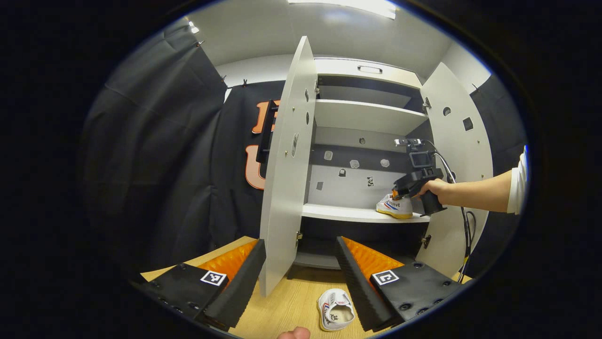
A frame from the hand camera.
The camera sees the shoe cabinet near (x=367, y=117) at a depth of 56 centimeters.
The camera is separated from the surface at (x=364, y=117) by 56 centimeters.
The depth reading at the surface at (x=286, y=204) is 28 centimeters.
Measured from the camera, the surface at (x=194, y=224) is 70 centimeters away.
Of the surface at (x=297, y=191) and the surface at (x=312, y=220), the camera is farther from the surface at (x=312, y=220).
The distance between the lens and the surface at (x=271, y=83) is 103 centimeters.
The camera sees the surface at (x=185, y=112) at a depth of 60 centimeters.
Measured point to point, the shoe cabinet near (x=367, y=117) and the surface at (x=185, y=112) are 94 centimeters apart.
